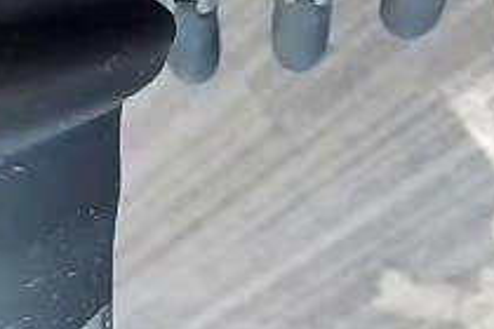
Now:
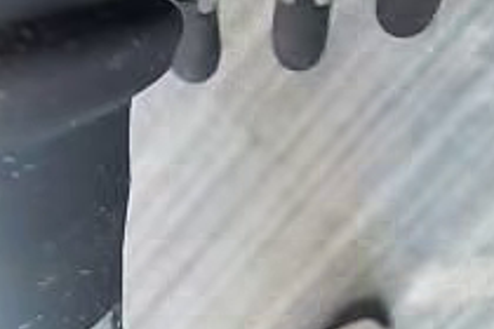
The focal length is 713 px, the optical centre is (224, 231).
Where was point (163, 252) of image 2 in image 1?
[176, 207]
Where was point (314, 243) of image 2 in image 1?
[305, 234]
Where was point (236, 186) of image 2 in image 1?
[249, 169]
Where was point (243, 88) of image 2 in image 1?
[272, 84]
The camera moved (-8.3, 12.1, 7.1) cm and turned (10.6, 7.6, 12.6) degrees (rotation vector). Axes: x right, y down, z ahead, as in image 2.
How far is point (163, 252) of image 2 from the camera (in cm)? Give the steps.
Match in image 1: (176, 207)
Lens distortion: small
Corrected for the turn = (176, 207) rotated by (-10.6, -7.6, -12.6) degrees = (89, 362)
Parallax in y = 362 − 252 = 110 px
Pixels from centre = 362 − 231 = 131 px
Depth = (focal length × move down − pixels from centre × move ahead) ÷ parallax = (713 × 12.1 − 131 × 7.1) ÷ 110 = (8627.3 − 930.1) ÷ 110 = 7697.2 ÷ 110 = 70.0 cm
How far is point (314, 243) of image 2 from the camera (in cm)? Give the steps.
Match in image 1: (305, 234)
Lens distortion: small
Corrected for the turn = (305, 234) rotated by (-10.6, -7.6, -12.6) degrees = (224, 359)
Parallax in y = 359 − 243 = 116 px
Pixels from centre = 359 − 231 = 128 px
Depth = (focal length × move down − pixels from centre × move ahead) ÷ parallax = (713 × 12.1 − 128 × 7.1) ÷ 116 = (8627.3 − 908.8) ÷ 116 = 7718.5 ÷ 116 = 66.5 cm
